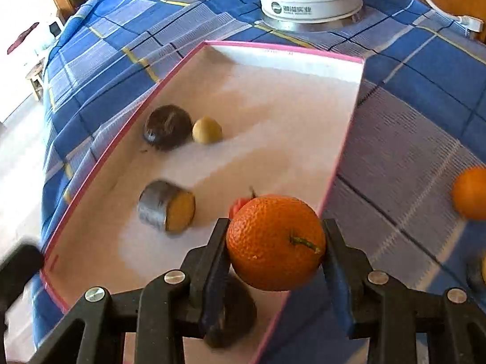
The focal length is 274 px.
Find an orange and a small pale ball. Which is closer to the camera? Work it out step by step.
Orange: pixel (275, 242), depth ≈ 9.1 cm
Small pale ball: pixel (207, 130), depth ≈ 22.2 cm
Comparison: 9.1 < 22.2
Closer to the camera: orange
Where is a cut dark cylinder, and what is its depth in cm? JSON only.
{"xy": [166, 212], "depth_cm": 16.3}
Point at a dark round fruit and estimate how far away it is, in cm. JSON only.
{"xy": [166, 126], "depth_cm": 22.7}
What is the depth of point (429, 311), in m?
0.062
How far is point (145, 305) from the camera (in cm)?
6.0
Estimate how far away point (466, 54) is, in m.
0.277
